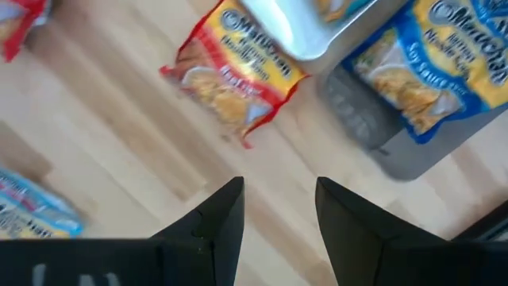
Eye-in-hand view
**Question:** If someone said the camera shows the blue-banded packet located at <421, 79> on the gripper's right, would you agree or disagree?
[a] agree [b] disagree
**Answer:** [a]

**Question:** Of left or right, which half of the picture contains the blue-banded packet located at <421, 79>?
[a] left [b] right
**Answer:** [b]

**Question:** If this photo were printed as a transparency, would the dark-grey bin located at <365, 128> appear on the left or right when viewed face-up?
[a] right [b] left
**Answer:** [a]

